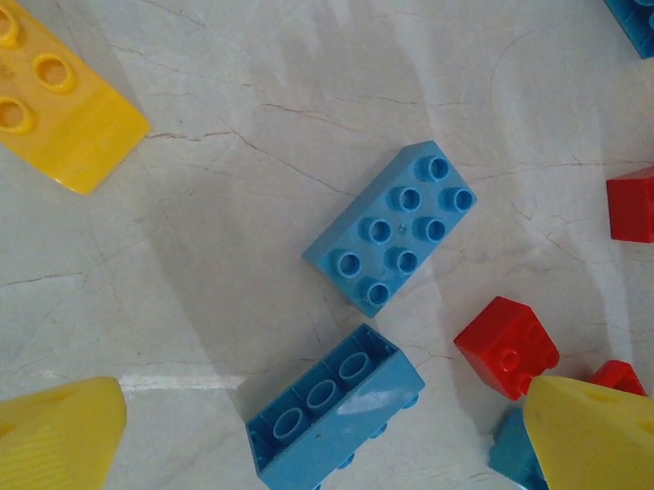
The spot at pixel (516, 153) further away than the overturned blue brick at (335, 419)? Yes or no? yes
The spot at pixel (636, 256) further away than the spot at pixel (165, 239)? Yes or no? yes
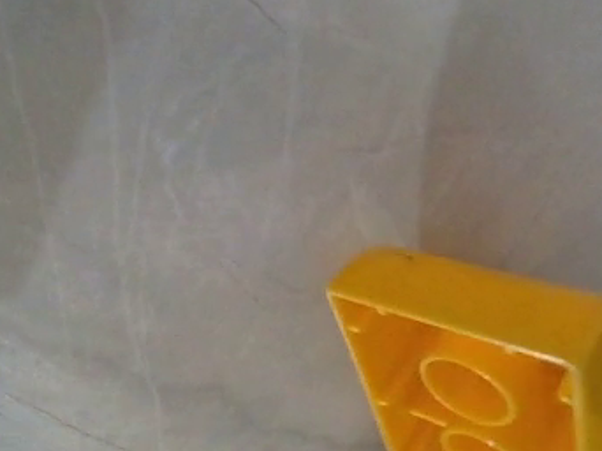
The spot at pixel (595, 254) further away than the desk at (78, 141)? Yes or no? yes
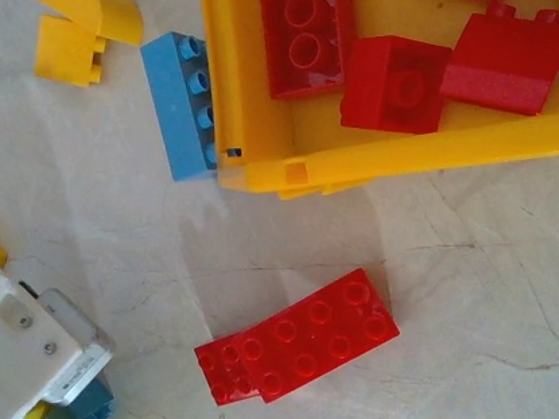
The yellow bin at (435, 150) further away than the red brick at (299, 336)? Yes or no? no
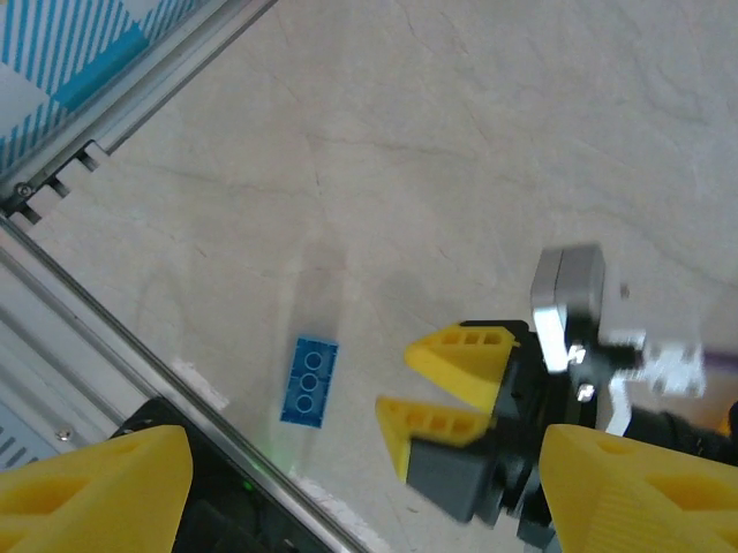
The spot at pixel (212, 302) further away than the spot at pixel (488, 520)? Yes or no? yes
